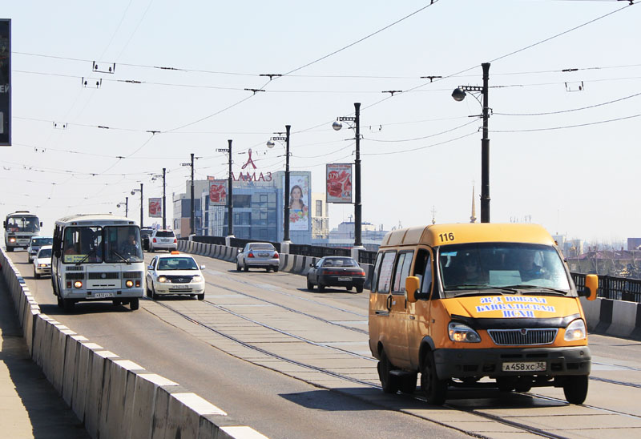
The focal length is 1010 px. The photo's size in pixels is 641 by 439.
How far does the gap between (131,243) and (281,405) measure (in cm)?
1852

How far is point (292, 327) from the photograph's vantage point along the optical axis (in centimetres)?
2683

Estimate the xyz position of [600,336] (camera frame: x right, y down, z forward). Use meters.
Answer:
(6.72, 2.82, 24.36)

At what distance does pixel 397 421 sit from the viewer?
35.7 ft

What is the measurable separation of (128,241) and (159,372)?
1389 cm

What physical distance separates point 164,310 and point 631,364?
17618 millimetres

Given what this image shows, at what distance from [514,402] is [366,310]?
20804 millimetres

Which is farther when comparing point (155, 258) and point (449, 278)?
point (155, 258)

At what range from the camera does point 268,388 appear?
14.7 metres

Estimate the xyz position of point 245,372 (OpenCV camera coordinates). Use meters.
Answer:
(-1.26, 2.56, 17.05)

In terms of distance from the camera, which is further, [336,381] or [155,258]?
[155,258]

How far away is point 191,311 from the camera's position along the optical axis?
31812mm

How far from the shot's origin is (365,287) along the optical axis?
44.5 m

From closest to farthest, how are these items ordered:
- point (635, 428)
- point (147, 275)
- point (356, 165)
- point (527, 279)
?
point (635, 428)
point (527, 279)
point (147, 275)
point (356, 165)

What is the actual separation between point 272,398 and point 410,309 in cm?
226

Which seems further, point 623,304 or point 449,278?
point 623,304

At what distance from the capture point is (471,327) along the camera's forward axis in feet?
37.3

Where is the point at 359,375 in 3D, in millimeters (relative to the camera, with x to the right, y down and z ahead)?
(637, 2556, 16641)

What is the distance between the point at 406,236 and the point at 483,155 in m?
17.8

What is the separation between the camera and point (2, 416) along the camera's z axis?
1304 centimetres

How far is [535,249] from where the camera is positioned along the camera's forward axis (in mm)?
12422

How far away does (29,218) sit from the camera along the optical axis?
7894cm

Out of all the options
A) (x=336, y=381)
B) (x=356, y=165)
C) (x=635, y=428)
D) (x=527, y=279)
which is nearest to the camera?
(x=635, y=428)
